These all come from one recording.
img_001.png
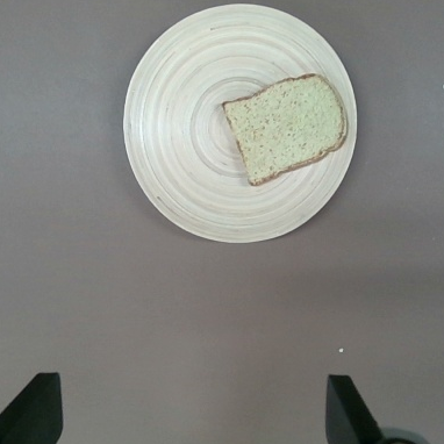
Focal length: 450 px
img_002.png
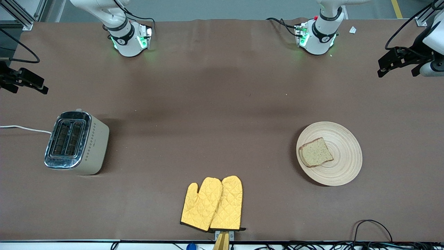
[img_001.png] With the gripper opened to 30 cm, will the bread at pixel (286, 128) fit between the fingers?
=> yes
